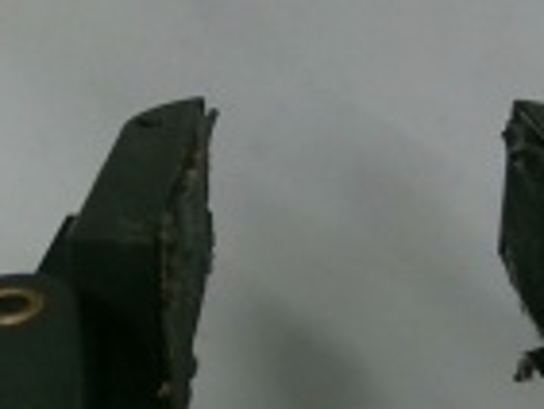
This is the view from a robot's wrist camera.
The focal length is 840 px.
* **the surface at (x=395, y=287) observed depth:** 14.1 cm
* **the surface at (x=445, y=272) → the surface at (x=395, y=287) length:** 1.0 cm
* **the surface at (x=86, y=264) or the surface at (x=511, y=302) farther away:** the surface at (x=511, y=302)
